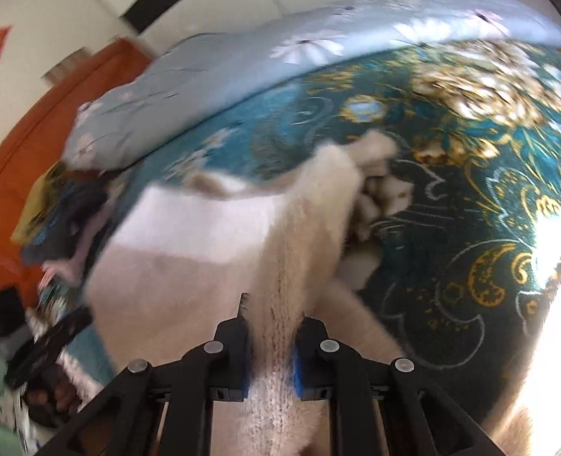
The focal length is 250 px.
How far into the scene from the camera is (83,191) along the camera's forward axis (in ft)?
1.432

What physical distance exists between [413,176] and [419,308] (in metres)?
0.131

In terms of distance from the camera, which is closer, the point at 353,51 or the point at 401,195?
the point at 401,195

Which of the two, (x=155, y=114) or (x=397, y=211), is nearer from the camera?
(x=397, y=211)

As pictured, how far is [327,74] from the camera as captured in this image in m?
0.433

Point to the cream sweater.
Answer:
[296,242]

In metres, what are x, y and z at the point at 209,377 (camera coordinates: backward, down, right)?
(-0.063, 0.045, -0.021)

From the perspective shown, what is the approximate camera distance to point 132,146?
728 mm

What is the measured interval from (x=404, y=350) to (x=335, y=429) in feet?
0.438

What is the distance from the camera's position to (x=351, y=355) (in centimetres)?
7.1

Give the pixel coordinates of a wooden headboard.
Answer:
(27,142)

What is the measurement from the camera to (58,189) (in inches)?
15.13

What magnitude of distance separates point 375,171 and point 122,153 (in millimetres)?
870

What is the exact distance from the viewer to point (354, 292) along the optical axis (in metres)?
0.191

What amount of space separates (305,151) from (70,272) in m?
0.542

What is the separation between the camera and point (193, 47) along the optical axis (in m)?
1.054

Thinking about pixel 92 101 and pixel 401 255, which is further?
pixel 92 101

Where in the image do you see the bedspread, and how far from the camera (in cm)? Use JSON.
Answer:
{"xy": [468, 222], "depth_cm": 16.7}

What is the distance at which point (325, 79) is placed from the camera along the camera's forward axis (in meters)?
0.425

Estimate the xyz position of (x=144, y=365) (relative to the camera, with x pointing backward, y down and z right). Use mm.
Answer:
(-61, 44, -43)
